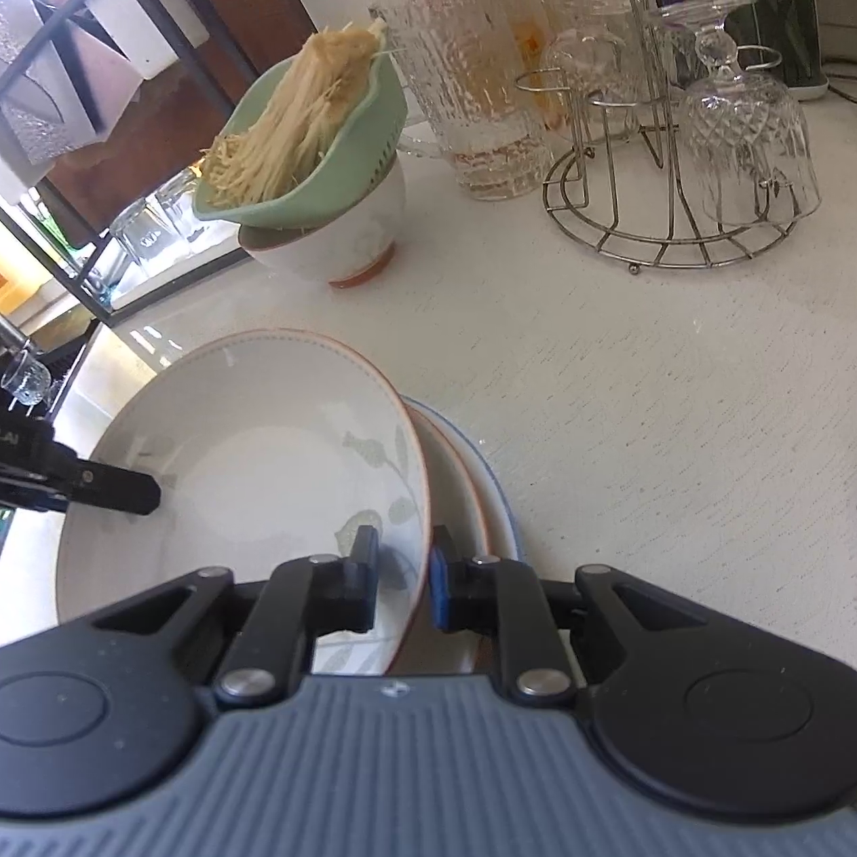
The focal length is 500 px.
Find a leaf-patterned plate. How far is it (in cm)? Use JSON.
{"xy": [278, 442], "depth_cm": 19.1}
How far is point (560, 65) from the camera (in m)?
0.237
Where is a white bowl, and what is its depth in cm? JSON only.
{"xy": [349, 250], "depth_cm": 28.6}
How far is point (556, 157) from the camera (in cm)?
31.1
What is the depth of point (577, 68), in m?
0.232
